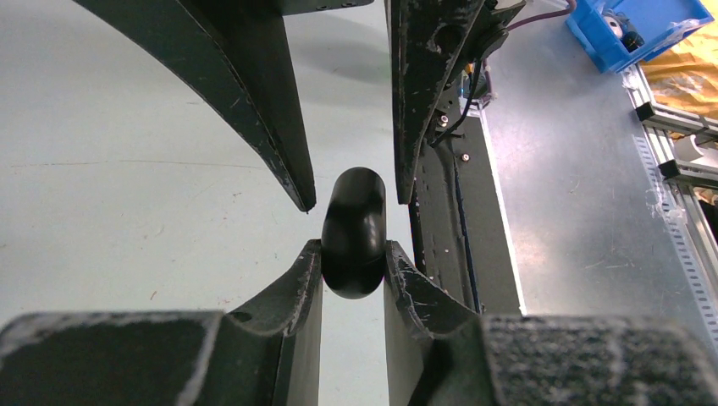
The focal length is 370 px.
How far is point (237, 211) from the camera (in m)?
0.338
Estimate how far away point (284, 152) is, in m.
0.126
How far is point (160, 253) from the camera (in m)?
0.302
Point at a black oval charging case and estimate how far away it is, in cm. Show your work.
Pixel: (354, 229)
Edge pixels: (322, 233), (386, 233)
Size in pixels = 386 - 322 = 64 px
Real size ≈ 2.3 cm
Distance from the camera = focal length · real size / size in pixels = 370 · 2.3 / 64 = 13.3 cm
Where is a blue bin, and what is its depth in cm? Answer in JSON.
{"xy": [635, 29], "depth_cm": 73.9}
